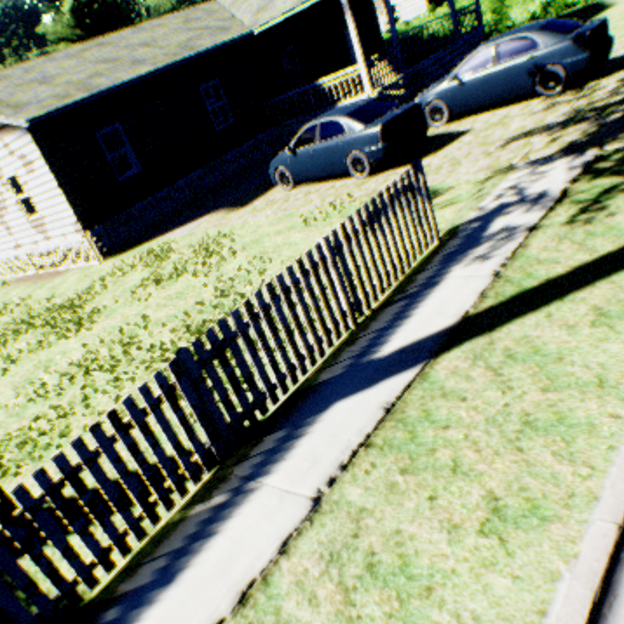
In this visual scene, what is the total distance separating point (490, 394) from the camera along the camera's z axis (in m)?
5.10

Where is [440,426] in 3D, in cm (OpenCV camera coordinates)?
(111, 103, 492)

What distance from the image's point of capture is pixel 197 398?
542 cm

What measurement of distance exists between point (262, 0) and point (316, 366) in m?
21.4

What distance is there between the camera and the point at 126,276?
1534 cm

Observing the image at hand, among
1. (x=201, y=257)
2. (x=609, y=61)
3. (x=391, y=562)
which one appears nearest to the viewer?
(x=391, y=562)

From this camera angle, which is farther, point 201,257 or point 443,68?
point 443,68

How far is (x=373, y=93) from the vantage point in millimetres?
21399

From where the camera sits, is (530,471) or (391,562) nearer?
(391,562)

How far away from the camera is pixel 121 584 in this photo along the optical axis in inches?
172

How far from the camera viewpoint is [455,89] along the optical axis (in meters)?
16.3

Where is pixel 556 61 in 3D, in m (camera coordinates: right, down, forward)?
(5.69, -5.74, 14.74)

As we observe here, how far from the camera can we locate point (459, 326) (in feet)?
20.9

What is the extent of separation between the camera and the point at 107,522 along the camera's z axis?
15.1 feet

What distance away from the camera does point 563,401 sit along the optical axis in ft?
15.4

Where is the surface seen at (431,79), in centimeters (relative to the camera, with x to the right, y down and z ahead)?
(439, -859, 2315)

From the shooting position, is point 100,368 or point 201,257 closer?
point 100,368

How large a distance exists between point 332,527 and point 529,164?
28.1ft

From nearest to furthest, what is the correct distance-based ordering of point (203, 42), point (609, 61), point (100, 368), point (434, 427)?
1. point (434, 427)
2. point (100, 368)
3. point (609, 61)
4. point (203, 42)

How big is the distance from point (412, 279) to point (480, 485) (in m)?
4.22

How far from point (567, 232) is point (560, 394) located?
345 centimetres

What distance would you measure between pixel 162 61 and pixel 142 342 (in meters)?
13.0

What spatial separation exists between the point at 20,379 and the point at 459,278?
8.57 metres
